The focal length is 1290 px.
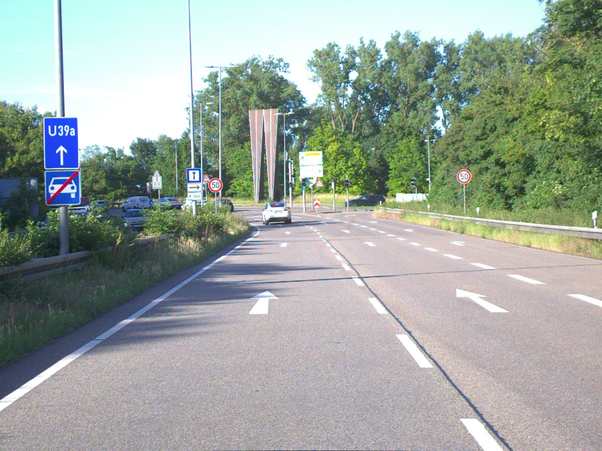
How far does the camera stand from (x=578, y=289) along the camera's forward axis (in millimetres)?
23215

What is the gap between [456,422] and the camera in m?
9.20

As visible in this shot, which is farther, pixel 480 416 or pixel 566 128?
pixel 566 128

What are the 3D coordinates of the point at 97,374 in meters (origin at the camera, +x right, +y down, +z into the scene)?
(-1.86, 1.35, 11.77)

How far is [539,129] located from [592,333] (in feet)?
167

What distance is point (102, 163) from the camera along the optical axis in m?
22.4

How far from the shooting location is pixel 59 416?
949cm

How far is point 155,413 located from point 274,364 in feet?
9.72

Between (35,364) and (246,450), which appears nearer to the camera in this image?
(246,450)

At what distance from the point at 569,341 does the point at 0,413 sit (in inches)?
286

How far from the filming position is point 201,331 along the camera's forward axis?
1593 centimetres

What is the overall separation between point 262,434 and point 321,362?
13.0ft

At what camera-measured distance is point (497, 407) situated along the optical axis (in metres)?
9.91

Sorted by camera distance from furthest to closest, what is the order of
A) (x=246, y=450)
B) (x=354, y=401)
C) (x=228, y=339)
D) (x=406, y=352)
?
(x=228, y=339) > (x=406, y=352) > (x=354, y=401) > (x=246, y=450)

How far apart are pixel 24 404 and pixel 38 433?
1328mm

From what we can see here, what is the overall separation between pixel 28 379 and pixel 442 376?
3.71 meters

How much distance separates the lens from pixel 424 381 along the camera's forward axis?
1142 centimetres

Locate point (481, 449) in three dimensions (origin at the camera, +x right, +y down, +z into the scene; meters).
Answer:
(1.17, 1.44, 8.32)

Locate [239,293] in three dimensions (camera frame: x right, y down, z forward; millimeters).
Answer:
(-1087, 1185, 22638)

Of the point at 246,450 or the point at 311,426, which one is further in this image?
the point at 311,426

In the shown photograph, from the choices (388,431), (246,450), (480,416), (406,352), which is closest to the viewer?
(246,450)

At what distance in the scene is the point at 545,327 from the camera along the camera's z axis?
16.2 m

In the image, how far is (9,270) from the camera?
1625 cm
